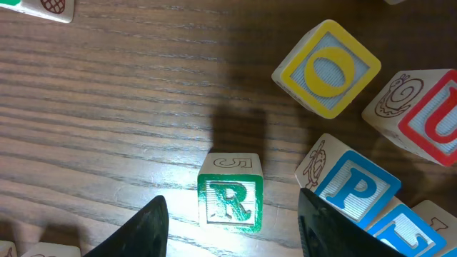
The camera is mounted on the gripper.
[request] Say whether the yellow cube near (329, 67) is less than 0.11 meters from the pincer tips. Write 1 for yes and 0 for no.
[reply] 1
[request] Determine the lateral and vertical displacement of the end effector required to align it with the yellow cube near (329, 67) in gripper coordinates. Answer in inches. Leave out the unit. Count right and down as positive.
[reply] (1.6, -2.2)
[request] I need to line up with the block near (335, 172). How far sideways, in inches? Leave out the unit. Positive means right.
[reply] 1.9
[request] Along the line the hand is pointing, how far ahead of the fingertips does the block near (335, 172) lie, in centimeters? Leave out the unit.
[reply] 1.2
